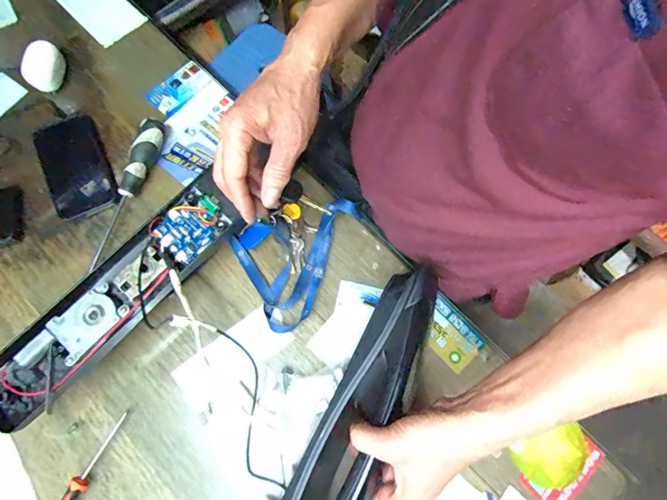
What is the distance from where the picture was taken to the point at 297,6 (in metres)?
1.231

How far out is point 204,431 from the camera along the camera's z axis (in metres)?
0.434

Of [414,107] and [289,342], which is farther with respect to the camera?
[289,342]

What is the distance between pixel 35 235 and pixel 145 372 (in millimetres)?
235

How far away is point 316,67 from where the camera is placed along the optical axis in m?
0.329

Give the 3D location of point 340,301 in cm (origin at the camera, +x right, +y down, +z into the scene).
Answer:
(0.8, 6.4, 48.0)

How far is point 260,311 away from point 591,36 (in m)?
0.409

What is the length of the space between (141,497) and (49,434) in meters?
0.128

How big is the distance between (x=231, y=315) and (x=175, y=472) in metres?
0.178

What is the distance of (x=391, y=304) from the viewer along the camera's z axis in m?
0.390

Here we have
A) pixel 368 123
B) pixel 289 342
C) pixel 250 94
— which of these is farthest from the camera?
pixel 289 342

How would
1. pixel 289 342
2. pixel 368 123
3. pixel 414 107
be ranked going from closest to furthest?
pixel 414 107 → pixel 368 123 → pixel 289 342

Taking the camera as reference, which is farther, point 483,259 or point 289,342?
point 289,342

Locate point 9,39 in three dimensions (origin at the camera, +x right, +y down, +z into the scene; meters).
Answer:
(-0.519, -0.338, 0.623)

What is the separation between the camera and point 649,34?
13.1 centimetres

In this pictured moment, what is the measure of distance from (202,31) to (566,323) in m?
1.176

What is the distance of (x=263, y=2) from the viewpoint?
3.985ft

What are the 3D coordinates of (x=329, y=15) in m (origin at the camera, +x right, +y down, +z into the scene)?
(-0.003, -0.197, 0.325)

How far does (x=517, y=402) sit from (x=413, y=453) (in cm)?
9.2

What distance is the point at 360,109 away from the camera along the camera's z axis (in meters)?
0.387

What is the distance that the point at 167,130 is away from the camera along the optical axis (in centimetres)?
53.6

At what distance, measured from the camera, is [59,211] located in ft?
1.649

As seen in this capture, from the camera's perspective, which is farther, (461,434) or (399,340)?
(399,340)
